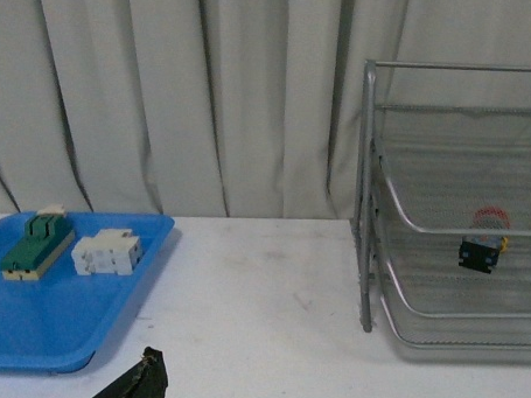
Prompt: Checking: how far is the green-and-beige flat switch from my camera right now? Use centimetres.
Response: 61.3

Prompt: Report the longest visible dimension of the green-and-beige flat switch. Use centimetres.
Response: 11.8

